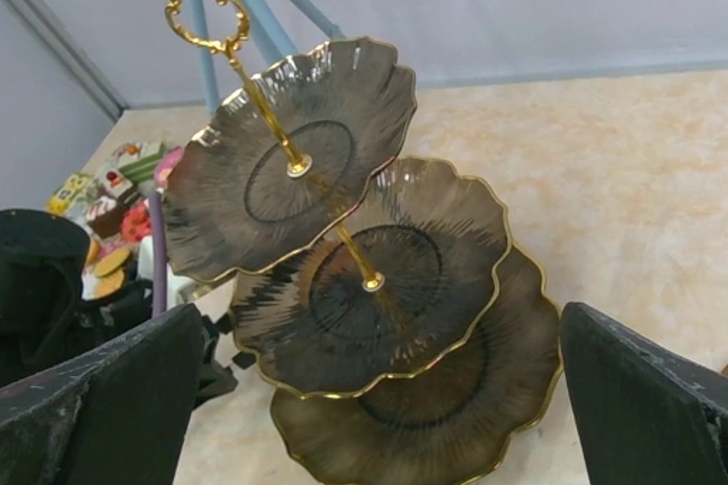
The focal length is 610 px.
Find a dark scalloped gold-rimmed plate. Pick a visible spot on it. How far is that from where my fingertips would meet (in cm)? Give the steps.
Where the fingertips would meet: pixel (381, 315), depth ≈ 14.9 cm
Dark scalloped gold-rimmed plate: pixel (249, 215), depth ≈ 33.8 cm
Ahead = object depth - fingertip depth = 33.8 - 14.9 = 18.9 cm
Right of the fingertips ≈ -7.8 cm
Down from the fingertips ≈ -2.9 cm
Straight-line distance = √(ahead² + right² + down²) = √(18.9² + (-7.8)² + (-2.9)²) = 20.7 cm
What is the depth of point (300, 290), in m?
0.450
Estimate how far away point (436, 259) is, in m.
0.426
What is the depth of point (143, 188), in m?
0.788
